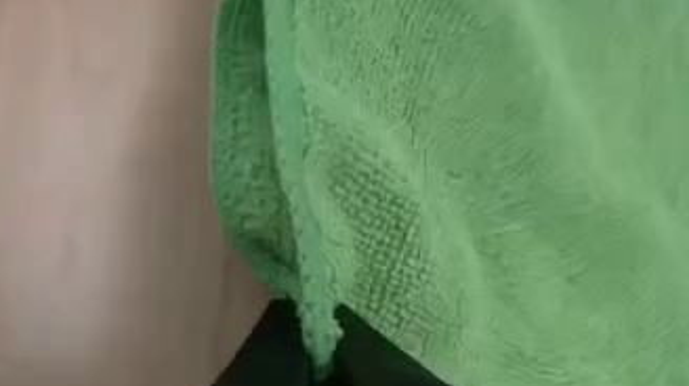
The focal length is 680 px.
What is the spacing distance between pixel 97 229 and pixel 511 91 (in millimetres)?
98

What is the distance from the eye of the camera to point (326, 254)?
12.0cm

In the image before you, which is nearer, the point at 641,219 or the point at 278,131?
the point at 278,131

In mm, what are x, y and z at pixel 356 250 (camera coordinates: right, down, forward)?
(2, 11, 127)

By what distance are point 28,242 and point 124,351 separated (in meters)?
0.023

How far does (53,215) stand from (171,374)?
33 mm

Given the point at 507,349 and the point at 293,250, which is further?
the point at 507,349

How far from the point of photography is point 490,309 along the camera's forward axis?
0.492 ft

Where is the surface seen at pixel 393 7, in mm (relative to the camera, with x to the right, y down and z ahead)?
(10, -38, 145)

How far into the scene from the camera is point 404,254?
132 millimetres

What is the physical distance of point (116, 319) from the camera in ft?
0.352

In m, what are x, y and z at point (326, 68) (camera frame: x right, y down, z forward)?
(-0.004, -0.024, 0.133)

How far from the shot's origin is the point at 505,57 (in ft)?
0.525

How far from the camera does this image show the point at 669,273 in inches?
7.40

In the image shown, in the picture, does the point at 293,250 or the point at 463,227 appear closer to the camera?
the point at 293,250

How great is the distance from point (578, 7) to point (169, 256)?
0.415ft

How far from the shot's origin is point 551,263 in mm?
164

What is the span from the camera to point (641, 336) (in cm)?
17.9

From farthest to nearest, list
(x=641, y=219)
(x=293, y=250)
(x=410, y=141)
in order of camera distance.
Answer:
(x=641, y=219)
(x=410, y=141)
(x=293, y=250)

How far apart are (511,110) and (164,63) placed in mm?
80

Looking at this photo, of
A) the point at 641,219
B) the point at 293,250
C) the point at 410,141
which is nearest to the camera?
the point at 293,250

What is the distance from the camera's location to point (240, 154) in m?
0.119
